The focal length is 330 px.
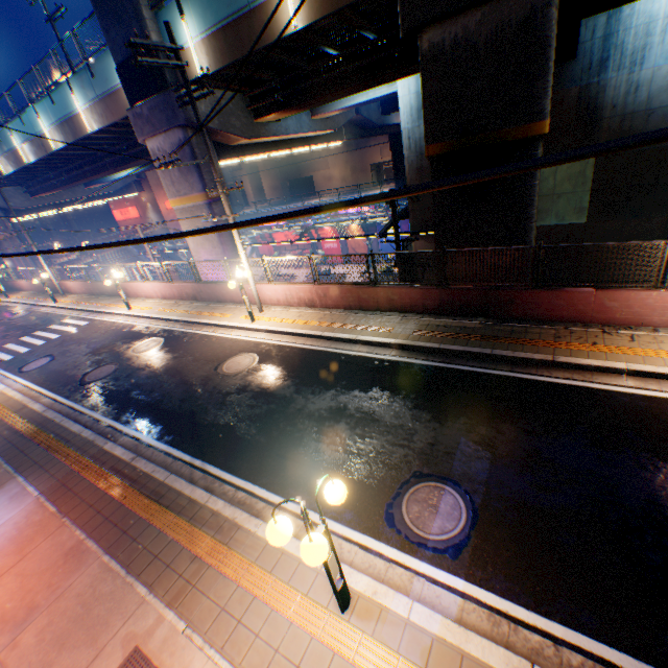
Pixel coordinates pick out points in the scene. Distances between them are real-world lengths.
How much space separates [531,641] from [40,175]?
4299cm

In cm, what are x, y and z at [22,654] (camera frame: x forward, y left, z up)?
(482, 450, -463)

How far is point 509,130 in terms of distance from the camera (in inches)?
363

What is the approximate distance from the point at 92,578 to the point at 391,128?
131 ft

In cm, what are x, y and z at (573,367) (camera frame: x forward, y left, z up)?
(801, -574, -81)

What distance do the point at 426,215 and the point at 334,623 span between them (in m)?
20.7

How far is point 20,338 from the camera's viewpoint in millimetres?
19453

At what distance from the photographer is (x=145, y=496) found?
22.8 ft

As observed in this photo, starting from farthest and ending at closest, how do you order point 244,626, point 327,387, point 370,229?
point 370,229
point 327,387
point 244,626

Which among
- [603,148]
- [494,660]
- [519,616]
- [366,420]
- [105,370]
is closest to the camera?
[603,148]

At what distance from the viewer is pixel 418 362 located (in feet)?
31.4

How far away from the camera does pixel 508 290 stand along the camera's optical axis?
9.77 meters

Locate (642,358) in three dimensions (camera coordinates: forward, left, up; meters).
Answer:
(7.61, -7.03, -0.56)

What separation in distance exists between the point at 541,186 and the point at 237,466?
63.1 feet

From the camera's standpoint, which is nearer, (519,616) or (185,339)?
(519,616)

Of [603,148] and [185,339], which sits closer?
[603,148]

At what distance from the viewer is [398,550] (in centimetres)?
525

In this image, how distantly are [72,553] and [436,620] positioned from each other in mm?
6380

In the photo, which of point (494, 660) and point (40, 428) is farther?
point (40, 428)

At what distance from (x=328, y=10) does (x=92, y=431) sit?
48.0ft

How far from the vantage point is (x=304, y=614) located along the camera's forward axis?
456cm

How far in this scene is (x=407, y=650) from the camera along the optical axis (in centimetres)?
404

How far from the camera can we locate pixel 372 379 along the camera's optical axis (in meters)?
9.30
